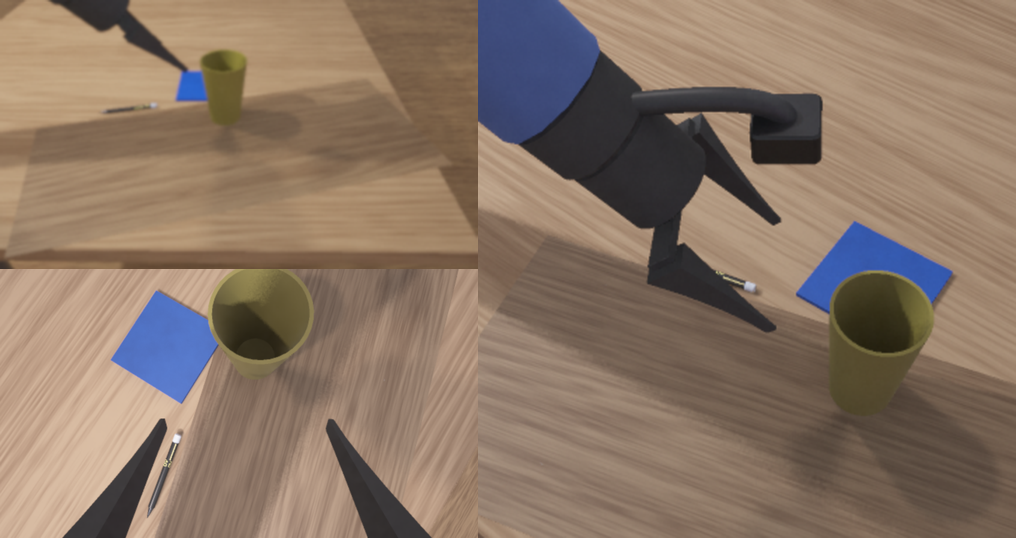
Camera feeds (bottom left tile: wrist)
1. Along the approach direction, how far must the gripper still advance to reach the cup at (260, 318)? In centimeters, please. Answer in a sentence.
The cup at (260, 318) lies ahead of the gripper tips, along the gripper axis, by 13.7 centimeters.
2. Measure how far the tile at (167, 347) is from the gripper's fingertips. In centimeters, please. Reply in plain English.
Straight-line range from the fingertips to the tile at (167, 347): 18.7 centimeters.
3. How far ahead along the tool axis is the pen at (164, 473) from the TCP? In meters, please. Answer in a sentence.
Looking down the gripper's axis, the fingertips are behind the pen at (164, 473) by 0.060 meters.
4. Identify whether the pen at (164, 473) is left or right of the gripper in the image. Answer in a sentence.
To grasp the pen at (164, 473), the jaws have to slide left.
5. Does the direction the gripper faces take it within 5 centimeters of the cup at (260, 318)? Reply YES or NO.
YES
